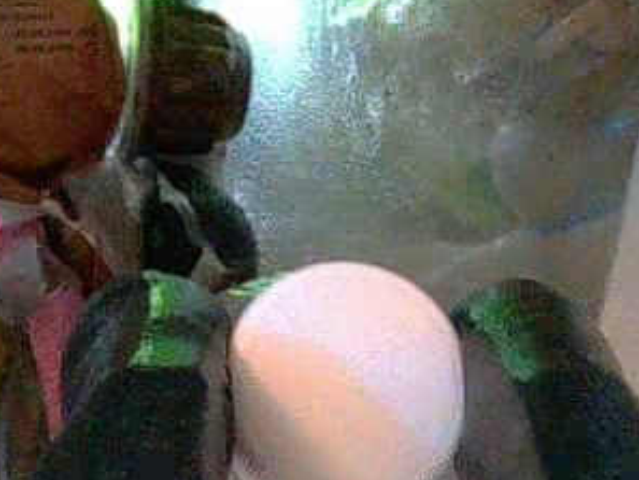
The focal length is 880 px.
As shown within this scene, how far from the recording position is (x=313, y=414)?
9.1 centimetres

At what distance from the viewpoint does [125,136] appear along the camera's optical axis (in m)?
0.354

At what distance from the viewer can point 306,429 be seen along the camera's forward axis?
0.091m

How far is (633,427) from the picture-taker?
0.070 m

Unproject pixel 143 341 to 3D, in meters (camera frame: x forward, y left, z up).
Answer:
(0.081, 0.016, -0.009)

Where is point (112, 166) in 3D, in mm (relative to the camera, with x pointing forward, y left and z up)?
(326, 77, 27)

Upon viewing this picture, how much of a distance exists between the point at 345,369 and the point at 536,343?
0.021 meters

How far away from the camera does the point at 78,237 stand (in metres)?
0.335

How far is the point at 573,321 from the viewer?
0.284ft

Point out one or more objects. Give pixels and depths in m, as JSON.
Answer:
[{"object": "white screw cap", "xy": [343, 392], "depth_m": 0.092}, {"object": "brown packet", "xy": [1, 5], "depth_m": 0.293}]

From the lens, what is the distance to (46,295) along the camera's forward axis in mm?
349

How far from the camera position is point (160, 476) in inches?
2.50
